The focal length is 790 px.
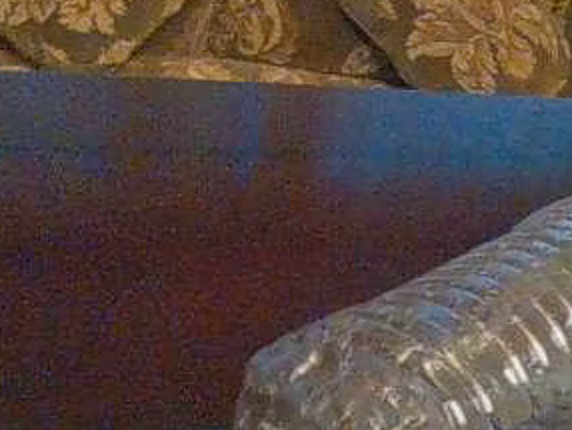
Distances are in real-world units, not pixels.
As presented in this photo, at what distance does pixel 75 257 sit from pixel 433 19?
3.737 feet

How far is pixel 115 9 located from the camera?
48.28 inches

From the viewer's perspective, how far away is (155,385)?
0.246 metres

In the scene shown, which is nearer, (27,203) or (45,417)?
(45,417)

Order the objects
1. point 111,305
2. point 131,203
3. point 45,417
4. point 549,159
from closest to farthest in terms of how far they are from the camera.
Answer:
point 45,417
point 111,305
point 131,203
point 549,159

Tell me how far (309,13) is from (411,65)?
20.7 cm

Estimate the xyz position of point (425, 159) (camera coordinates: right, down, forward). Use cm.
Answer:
(7.1, -2.9, 40.0)

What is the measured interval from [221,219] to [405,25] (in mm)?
1078

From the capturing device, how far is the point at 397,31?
4.379ft

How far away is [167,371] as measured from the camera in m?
0.252

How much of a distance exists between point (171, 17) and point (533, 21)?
62.7 centimetres

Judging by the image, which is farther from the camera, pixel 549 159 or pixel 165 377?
pixel 549 159

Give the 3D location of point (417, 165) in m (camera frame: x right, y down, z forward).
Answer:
(0.066, -0.025, 0.392)

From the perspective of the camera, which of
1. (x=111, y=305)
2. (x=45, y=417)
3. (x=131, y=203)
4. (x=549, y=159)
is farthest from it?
(x=549, y=159)

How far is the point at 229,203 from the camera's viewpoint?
1.112 ft

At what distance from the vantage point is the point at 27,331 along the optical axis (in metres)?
0.259

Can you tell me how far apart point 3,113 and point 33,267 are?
0.114 metres

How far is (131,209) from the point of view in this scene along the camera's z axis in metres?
0.324

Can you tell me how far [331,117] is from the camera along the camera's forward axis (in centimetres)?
42.2

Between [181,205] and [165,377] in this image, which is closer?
[165,377]

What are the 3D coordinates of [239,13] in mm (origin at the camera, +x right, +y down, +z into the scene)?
(-77, -348, 1402)

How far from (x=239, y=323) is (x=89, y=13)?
3.368 feet

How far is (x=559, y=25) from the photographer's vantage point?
1.439m
